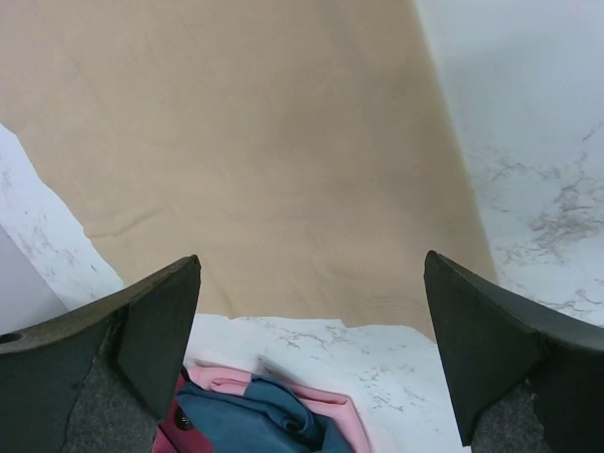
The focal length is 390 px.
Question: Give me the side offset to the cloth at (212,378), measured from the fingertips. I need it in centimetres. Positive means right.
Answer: -10.9

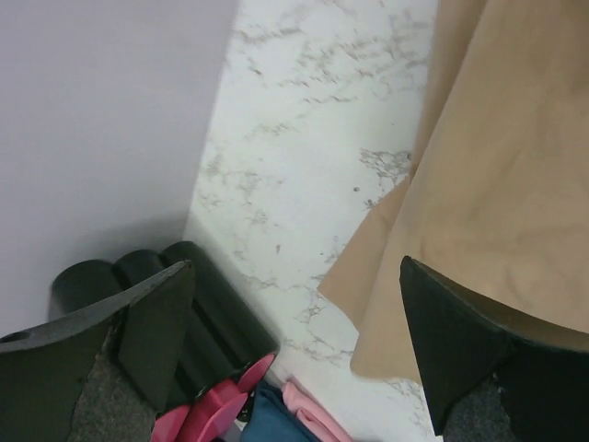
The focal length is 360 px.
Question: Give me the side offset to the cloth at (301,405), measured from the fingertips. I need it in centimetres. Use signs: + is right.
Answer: 0.4

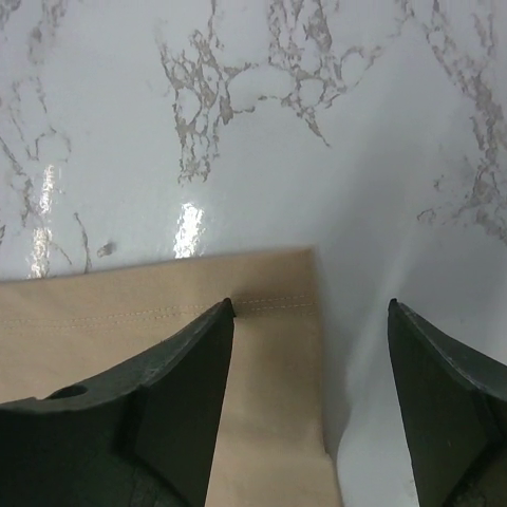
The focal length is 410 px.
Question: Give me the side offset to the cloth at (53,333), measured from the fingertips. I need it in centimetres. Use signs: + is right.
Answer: -10.8

